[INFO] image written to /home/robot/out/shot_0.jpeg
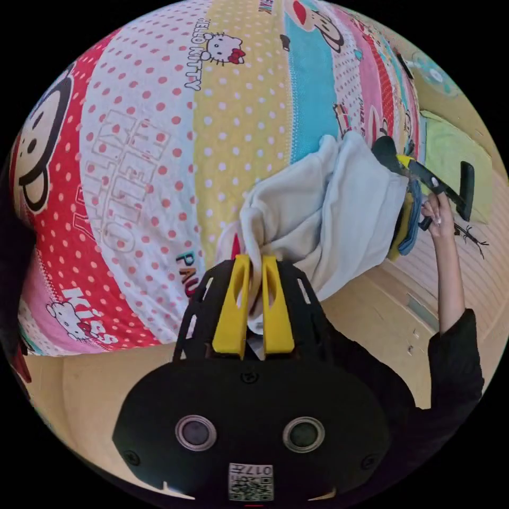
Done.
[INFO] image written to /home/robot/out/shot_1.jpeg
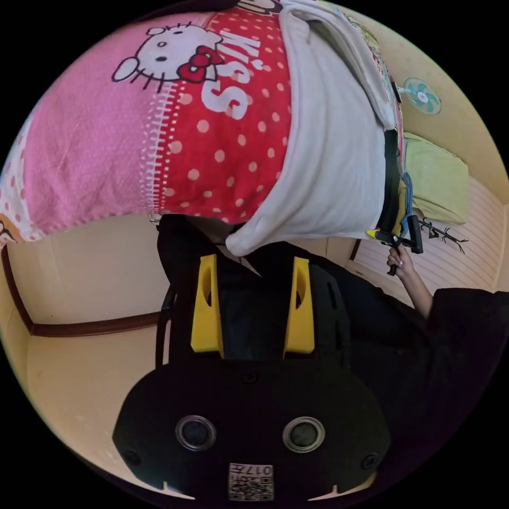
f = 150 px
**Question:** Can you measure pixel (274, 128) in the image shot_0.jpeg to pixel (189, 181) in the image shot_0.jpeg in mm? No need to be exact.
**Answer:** 119 mm

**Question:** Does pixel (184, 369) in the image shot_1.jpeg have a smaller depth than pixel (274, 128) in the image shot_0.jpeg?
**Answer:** yes

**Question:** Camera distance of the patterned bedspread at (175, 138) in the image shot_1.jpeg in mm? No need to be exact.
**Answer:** 74 mm

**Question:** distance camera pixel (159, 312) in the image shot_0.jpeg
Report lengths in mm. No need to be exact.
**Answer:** 173 mm

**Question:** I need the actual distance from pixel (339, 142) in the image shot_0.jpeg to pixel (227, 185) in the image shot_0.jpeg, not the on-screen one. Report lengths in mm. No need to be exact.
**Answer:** 199 mm

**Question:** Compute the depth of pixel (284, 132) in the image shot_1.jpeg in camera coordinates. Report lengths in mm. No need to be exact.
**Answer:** 115 mm

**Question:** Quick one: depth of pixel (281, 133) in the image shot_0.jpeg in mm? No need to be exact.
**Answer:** 144 mm

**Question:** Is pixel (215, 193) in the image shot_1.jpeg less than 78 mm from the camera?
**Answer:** no

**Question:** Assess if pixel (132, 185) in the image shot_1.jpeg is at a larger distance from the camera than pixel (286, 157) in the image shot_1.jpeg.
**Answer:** no

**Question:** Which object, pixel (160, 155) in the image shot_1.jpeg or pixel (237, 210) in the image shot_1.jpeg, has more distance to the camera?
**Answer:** pixel (237, 210) in the image shot_1.jpeg

